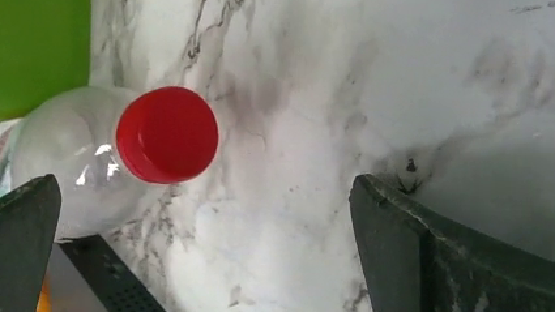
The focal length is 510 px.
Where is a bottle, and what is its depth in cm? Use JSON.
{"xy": [150, 145], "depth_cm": 15.9}
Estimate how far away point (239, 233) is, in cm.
20.2
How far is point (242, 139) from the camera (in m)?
0.19
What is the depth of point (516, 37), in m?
0.11
